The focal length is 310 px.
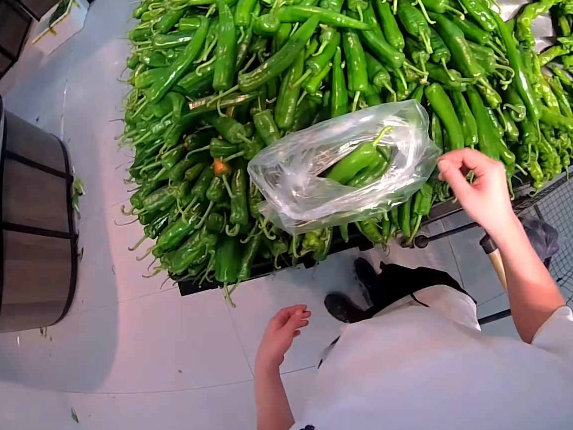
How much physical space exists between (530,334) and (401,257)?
47.53 inches

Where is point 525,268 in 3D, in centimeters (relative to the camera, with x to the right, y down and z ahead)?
(30.5, 7.6, 30.5)

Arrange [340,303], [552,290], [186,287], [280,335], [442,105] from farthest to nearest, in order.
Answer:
1. [340,303]
2. [186,287]
3. [280,335]
4. [442,105]
5. [552,290]

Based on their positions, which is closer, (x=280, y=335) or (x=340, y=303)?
(x=280, y=335)

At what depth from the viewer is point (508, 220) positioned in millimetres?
312

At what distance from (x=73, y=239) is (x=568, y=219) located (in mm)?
2883

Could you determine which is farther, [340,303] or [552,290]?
[340,303]

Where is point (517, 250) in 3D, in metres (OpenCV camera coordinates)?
(0.290, 0.051, 0.308)

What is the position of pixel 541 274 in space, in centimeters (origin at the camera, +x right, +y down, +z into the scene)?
(33.9, 8.8, 30.4)

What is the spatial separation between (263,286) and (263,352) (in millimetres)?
1070

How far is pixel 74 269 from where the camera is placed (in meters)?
1.773

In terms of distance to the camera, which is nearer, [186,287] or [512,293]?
[512,293]

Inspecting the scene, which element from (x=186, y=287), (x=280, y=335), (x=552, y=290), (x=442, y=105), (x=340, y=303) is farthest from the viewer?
(x=340, y=303)

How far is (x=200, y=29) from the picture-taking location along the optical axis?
1.490 ft

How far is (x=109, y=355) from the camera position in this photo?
1.609m

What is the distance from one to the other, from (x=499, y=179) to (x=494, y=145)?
0.198m

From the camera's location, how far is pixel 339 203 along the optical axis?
389 mm

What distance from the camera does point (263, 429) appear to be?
438 mm

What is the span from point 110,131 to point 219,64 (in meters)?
1.815

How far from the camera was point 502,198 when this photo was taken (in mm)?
310

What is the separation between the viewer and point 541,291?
0.305 m

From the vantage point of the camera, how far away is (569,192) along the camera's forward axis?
2.996 feet

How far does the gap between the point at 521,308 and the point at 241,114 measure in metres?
0.546
